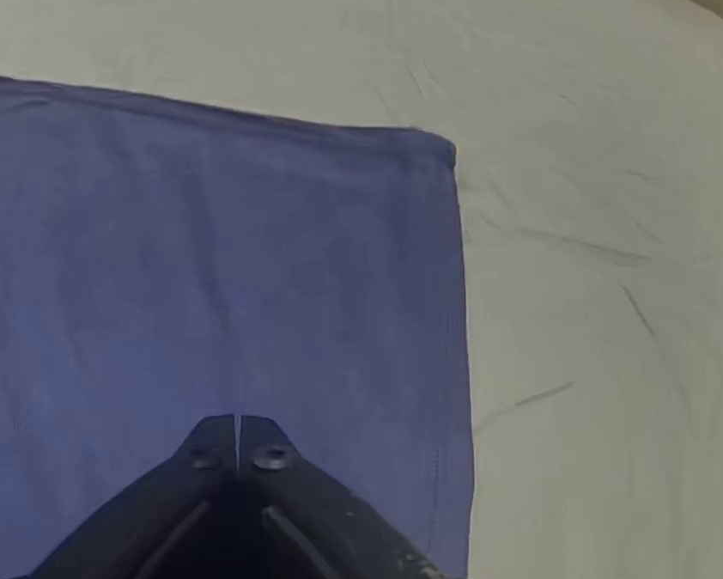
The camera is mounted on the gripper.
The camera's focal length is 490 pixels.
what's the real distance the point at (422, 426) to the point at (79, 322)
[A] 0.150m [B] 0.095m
[A] 0.150m
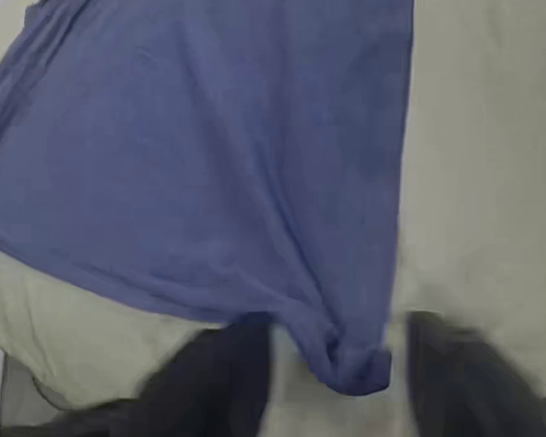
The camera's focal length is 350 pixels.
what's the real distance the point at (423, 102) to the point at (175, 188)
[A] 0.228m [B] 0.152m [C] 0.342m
[B] 0.152m
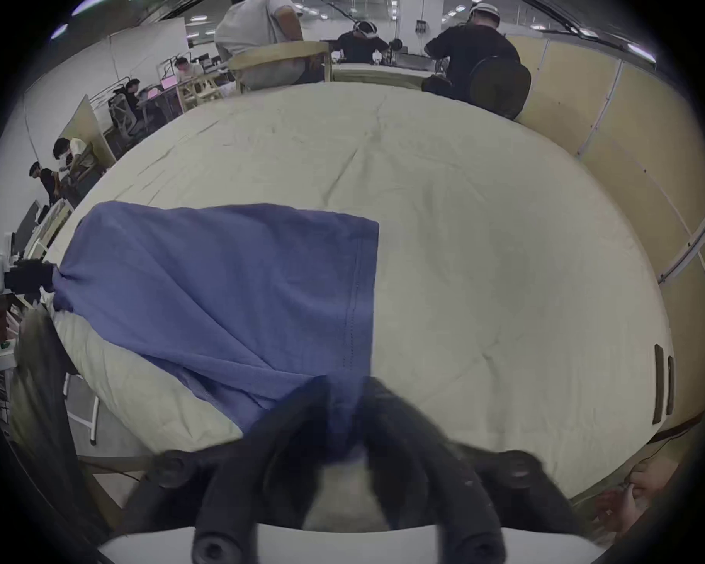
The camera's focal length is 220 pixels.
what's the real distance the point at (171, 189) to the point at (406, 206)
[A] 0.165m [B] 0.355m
[B] 0.355m
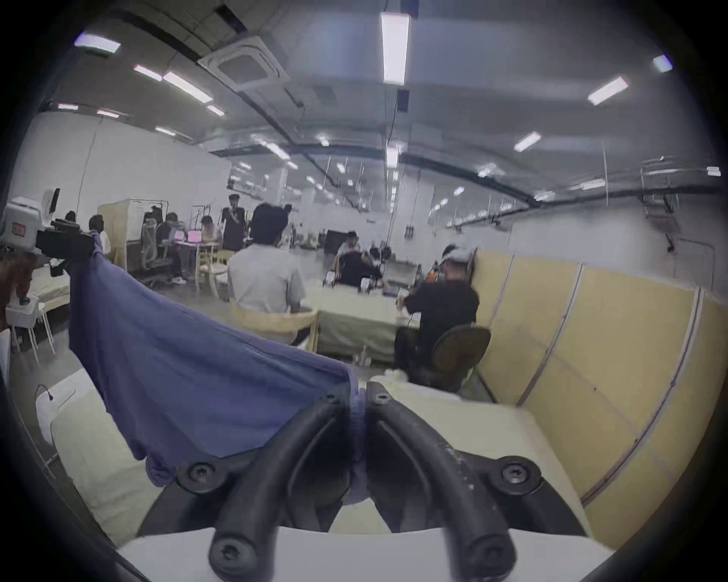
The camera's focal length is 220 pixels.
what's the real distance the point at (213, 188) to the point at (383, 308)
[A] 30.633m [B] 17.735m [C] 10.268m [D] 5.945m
[D] 5.945m
